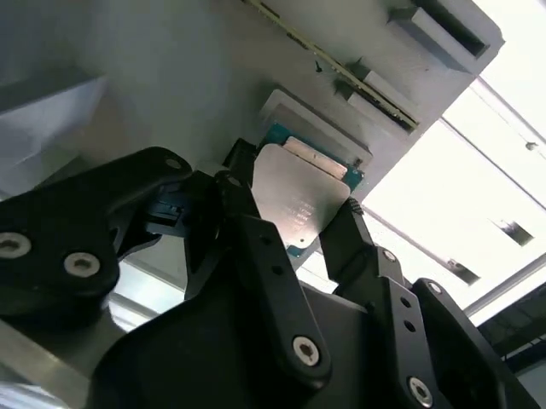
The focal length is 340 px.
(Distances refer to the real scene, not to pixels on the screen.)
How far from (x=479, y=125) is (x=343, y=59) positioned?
0.264ft

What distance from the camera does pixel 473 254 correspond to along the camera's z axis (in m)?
0.209

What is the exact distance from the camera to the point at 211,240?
0.337 ft

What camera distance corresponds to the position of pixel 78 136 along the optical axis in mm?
170

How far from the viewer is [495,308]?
228 mm

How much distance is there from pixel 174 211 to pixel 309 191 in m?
0.062

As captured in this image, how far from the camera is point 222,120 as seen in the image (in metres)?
0.164

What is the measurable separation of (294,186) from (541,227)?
0.161 meters

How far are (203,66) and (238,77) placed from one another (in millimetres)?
16

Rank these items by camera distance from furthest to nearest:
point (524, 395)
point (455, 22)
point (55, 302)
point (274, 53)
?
point (274, 53), point (455, 22), point (524, 395), point (55, 302)

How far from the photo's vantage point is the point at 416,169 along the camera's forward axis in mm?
181

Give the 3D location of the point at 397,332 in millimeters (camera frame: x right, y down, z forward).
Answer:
(30, 31, 81)

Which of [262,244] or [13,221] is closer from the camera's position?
[13,221]

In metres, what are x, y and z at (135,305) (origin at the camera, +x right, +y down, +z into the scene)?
(-0.096, 0.073, 0.237)

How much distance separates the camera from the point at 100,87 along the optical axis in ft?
0.514

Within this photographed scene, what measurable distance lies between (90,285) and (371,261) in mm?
90

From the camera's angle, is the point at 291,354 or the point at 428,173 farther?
the point at 428,173

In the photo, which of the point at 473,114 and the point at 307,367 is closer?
the point at 307,367

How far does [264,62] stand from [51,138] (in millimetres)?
98

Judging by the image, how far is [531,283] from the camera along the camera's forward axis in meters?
0.216

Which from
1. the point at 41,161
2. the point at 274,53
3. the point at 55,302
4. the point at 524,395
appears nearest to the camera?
the point at 55,302

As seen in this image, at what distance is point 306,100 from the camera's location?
159 mm

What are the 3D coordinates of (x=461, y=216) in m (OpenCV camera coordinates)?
(0.111, 0.009, 0.196)
